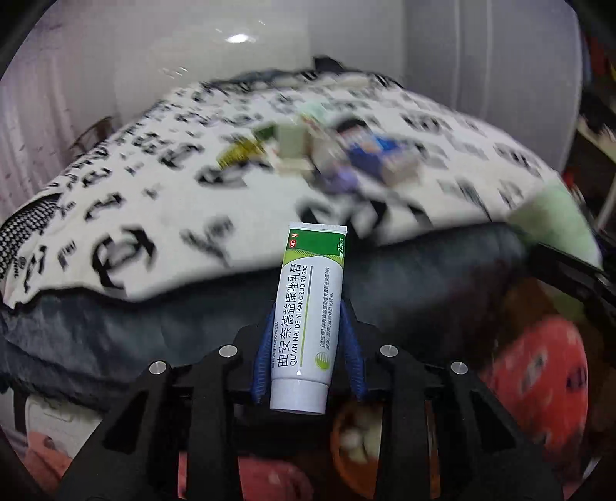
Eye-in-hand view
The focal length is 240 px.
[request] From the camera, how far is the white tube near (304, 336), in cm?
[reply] Approx. 9.2 cm.
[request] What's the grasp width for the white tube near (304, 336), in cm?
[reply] Approx. 2.9 cm.
